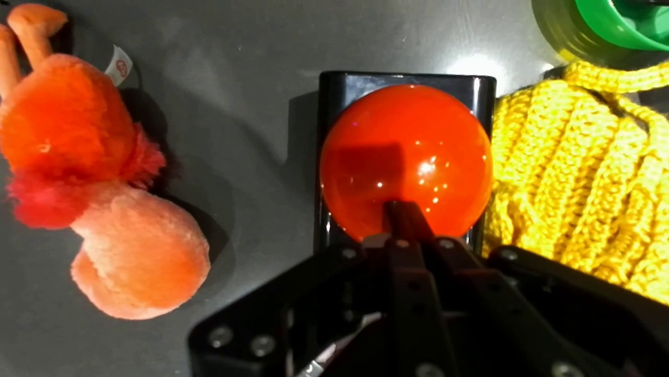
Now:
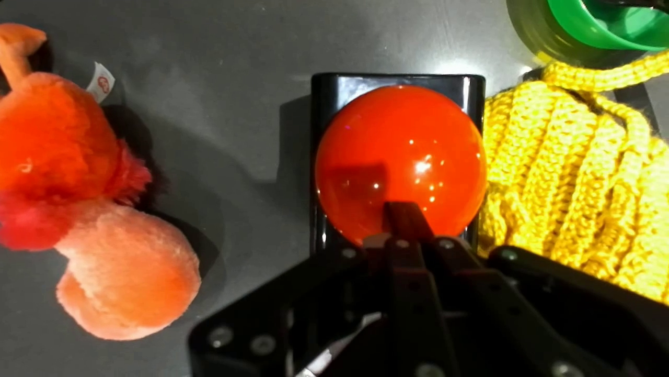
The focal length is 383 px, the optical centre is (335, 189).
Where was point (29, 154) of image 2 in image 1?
[48, 135]
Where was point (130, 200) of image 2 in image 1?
[144, 183]
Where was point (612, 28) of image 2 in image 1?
[641, 27]
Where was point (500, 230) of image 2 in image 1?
[507, 231]
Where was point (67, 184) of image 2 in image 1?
[84, 165]
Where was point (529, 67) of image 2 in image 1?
[551, 64]
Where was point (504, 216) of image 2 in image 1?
[512, 217]
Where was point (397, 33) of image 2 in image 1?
[416, 26]
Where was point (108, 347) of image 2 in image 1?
[119, 325]
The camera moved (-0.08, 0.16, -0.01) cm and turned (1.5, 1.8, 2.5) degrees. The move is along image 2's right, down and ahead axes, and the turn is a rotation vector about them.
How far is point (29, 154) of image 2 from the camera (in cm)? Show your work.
In image 1: (48, 135)
Lens distortion: small
Corrected for the turn = (48, 135) rotated by (-1.5, -1.8, -2.5) degrees = (28, 157)
Parallax in y = 157 - 154 = 3 px, too small to triangulate
Estimated depth ≈ 21.1 cm
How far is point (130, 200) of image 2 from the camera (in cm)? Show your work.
In image 1: (144, 183)
Lens distortion: small
Corrected for the turn = (144, 183) rotated by (-1.5, -1.8, -2.5) degrees = (129, 202)
Parallax in y = 202 - 200 = 2 px, too small to triangulate
Estimated depth ≈ 26.9 cm
